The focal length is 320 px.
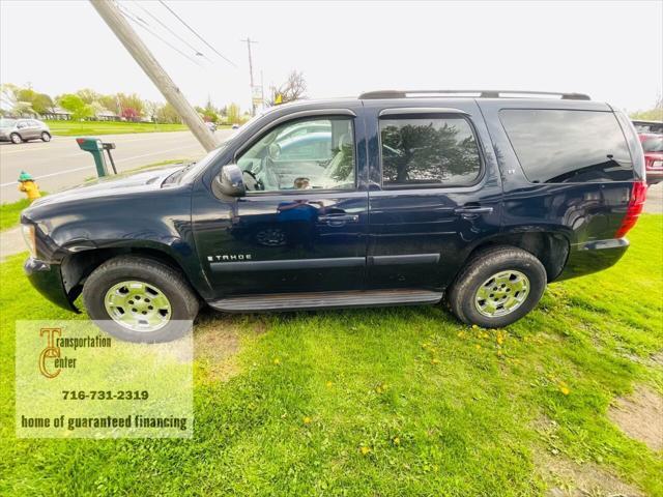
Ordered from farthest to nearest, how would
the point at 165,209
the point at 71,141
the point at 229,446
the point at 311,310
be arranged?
the point at 71,141 → the point at 311,310 → the point at 165,209 → the point at 229,446

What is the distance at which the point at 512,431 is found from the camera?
199cm

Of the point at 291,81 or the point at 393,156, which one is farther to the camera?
the point at 291,81

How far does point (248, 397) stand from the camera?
2176 mm

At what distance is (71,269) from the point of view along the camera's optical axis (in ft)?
8.21

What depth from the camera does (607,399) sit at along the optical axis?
2.24 meters

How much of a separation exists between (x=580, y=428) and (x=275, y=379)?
6.70 feet

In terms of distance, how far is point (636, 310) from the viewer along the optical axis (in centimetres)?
321

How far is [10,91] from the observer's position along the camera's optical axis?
5122 centimetres

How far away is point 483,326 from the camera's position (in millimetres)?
2898

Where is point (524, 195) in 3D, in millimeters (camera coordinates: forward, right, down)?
(2471, 1512, -417)

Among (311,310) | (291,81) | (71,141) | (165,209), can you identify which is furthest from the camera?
(291,81)

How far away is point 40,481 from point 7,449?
14.7 inches

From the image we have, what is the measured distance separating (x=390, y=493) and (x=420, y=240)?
1.64 metres

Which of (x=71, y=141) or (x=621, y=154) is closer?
(x=621, y=154)

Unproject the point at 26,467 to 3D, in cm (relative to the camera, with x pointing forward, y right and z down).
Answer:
(173, -167, 120)

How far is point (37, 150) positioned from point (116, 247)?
61.9 feet

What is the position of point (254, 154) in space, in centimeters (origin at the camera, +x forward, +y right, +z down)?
(246, -60, -73)

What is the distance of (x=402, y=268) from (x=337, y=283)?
555 millimetres

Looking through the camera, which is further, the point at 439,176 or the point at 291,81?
the point at 291,81

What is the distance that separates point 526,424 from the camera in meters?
2.05

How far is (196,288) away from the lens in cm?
256

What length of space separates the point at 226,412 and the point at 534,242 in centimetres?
284
